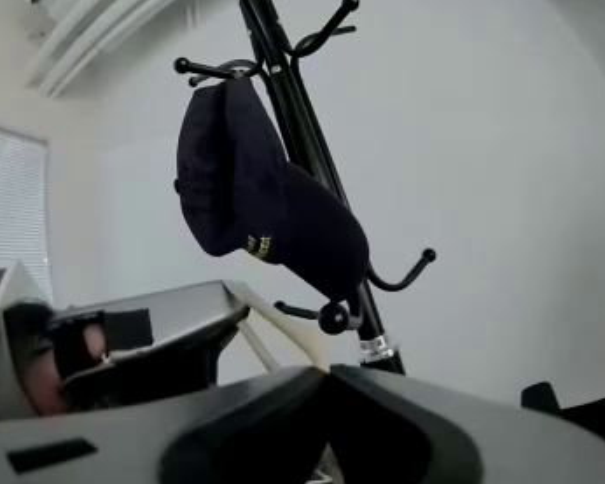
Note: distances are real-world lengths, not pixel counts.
Straight-line distance, the spot at (x=331, y=130) to the spot at (x=159, y=105): 1013 millimetres.
The spot at (x=238, y=200) has a depth from the camera of 222 millimetres.
A straight line from the spot at (x=446, y=374) to the spot at (x=457, y=325) would be 178 millimetres long.
Seen from the camera, the spot at (x=159, y=105) lies at a depth of 1272 millimetres.
The depth of the spot at (x=203, y=273) is 1104 millimetres.
